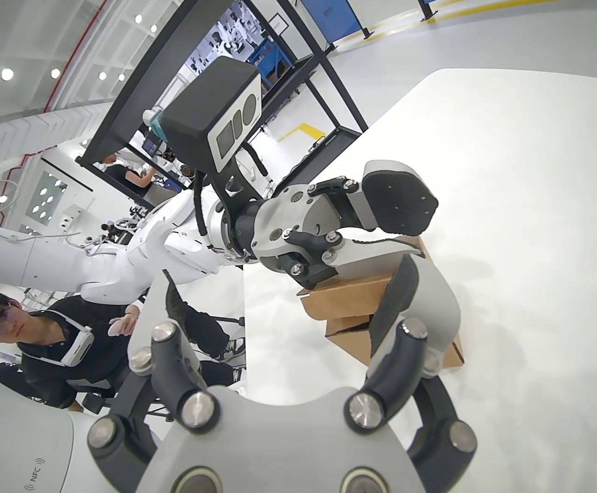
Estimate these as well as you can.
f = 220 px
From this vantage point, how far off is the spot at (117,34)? roughly 427.9 centimetres
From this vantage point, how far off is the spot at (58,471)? roughly 26.3 centimetres
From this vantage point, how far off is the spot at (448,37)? roughly 151.6 centimetres
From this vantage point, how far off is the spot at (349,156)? roughly 47.7 centimetres
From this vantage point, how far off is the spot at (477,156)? roughly 27.1 centimetres
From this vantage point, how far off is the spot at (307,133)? roughly 224.6 centimetres
